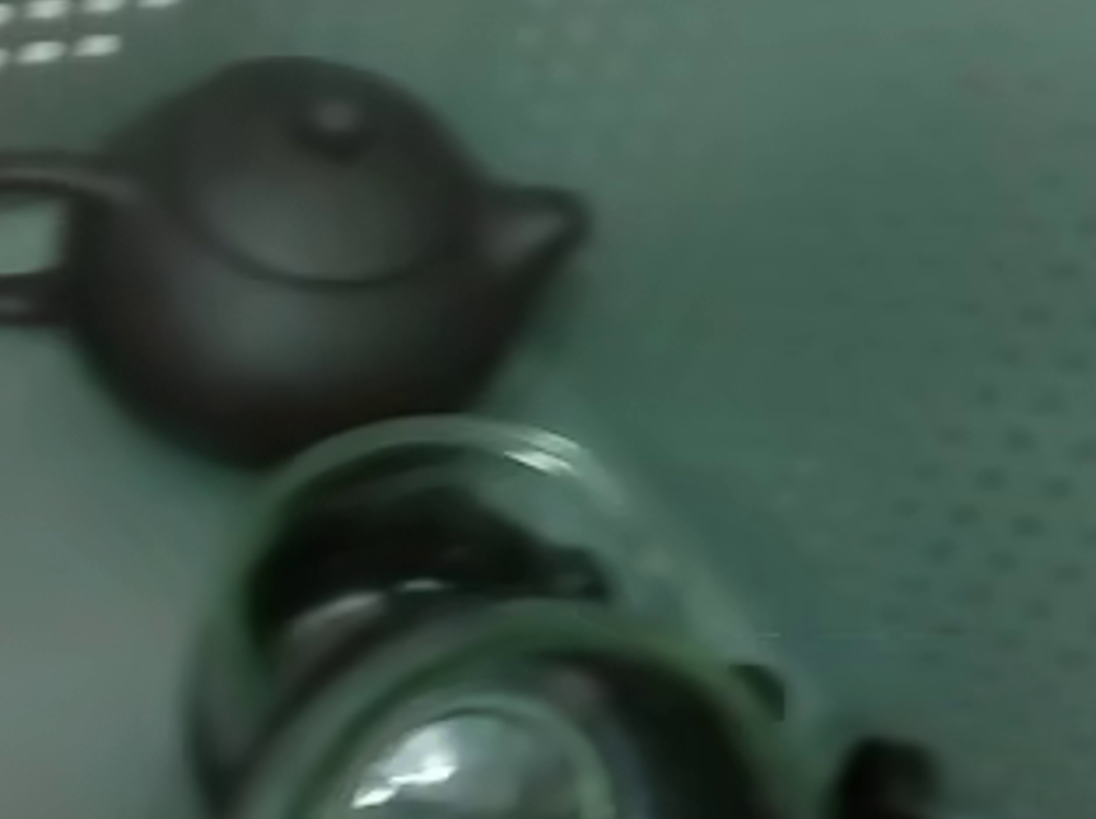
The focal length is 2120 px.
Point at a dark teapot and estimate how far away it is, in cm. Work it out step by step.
Pixel: (288, 267)
Edge pixels: (140, 410), (333, 65)
Apparent size = sqrt((333 - 140)^2 + (410 - 65)^2) = 395 px
Actual size ≈ 7.0 cm
Distance = focal length * actual size / apparent size = 2120 * 7.0 / 395 = 37.6 cm
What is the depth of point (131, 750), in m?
0.346
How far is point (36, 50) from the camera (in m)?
0.368
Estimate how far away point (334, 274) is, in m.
0.356
